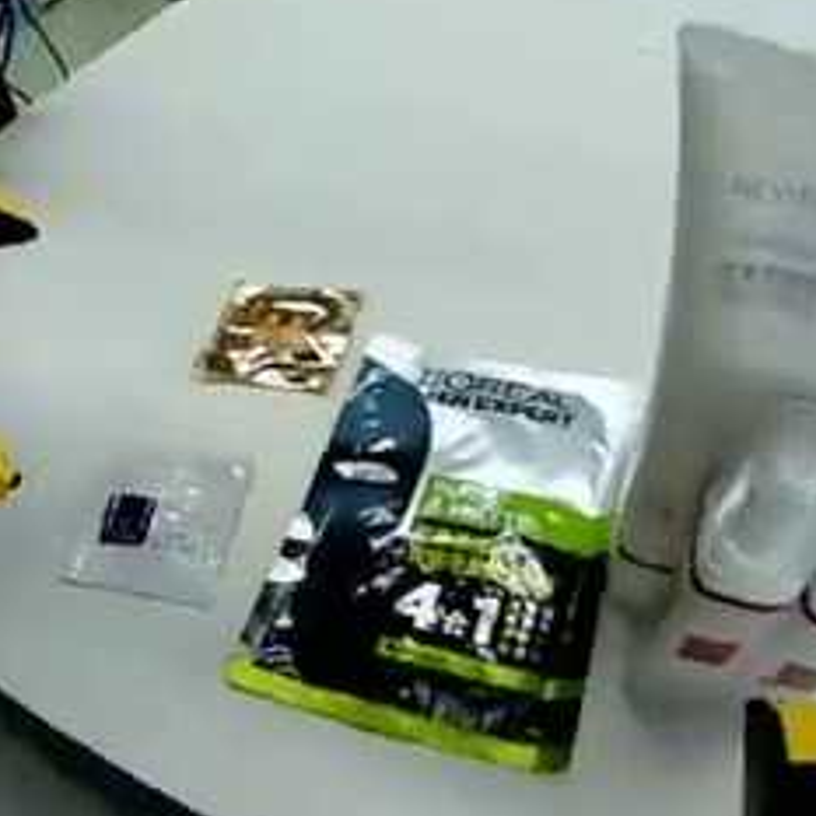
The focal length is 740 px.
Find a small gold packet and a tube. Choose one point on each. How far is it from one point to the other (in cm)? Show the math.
Small gold packet: at (285, 334), depth ≈ 33.6 cm
Tube: at (814, 166), depth ≈ 10.5 cm
Offset across the image ≈ 10.4 cm
Depth offset = 33.6 - 10.5 = 23.1 cm
Straight-line distance = sqrt(offset across the image^2 + depth offset^2) = sqrt(10.4^2 + 23.1^2) = 25.3 cm
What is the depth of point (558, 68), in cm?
47.5
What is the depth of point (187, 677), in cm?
23.7
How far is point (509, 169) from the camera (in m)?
0.398
